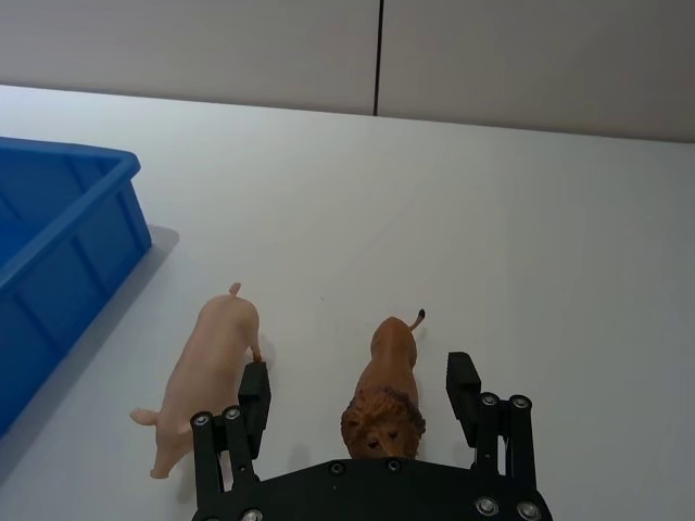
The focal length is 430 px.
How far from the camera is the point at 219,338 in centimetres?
20.8

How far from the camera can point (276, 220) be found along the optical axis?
35.1 cm

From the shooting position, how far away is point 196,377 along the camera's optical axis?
193 mm

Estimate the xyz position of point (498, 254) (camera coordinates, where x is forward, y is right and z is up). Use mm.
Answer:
(322, 116, 5)

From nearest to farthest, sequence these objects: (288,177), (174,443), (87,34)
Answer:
(174,443) < (288,177) < (87,34)

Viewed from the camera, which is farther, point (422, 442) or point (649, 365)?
point (649, 365)

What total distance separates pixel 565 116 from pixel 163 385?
1.508 ft

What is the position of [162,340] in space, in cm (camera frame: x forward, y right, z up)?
(26.3, -11.3, -4.9)

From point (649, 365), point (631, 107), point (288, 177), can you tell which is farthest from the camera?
point (631, 107)

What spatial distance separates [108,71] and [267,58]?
0.209m

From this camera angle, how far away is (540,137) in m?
0.453

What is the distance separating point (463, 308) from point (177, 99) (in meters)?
0.445

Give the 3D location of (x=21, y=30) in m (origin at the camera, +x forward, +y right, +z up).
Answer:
(0.503, -0.384, 0.273)

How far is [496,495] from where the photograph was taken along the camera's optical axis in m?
0.102

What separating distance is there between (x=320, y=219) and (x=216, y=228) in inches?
3.31

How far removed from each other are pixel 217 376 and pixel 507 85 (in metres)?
0.414

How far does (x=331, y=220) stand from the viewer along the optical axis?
35.2 cm

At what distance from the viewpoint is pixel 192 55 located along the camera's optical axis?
49.0 cm

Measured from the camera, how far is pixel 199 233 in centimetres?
33.9

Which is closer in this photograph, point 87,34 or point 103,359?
point 103,359

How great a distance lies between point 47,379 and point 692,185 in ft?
1.711

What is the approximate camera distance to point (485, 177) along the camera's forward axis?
39.9 centimetres

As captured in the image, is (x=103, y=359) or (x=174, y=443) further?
(x=103, y=359)
